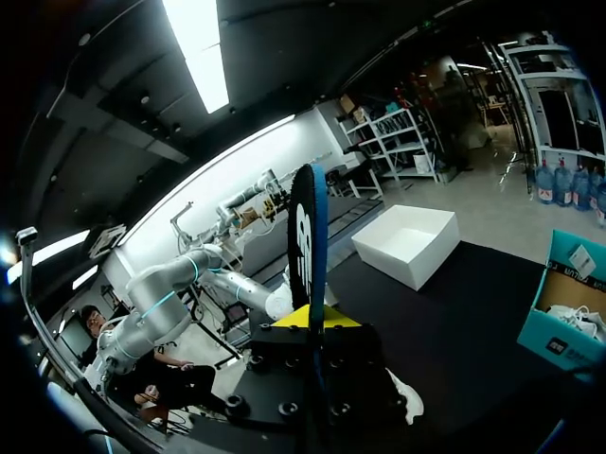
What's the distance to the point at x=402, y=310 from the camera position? 583mm
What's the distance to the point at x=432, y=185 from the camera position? 2996mm
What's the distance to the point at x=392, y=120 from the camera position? 3055mm
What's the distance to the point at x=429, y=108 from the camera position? 2564mm
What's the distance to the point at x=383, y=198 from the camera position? 3665mm
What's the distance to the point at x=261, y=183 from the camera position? 1608mm
